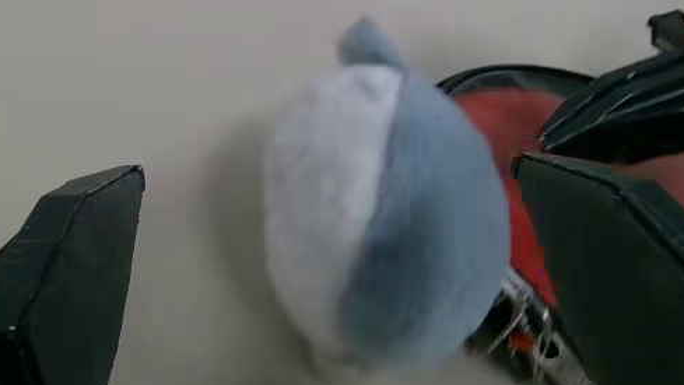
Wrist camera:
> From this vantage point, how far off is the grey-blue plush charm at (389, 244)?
0.116 metres
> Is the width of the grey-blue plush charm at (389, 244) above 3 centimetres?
yes
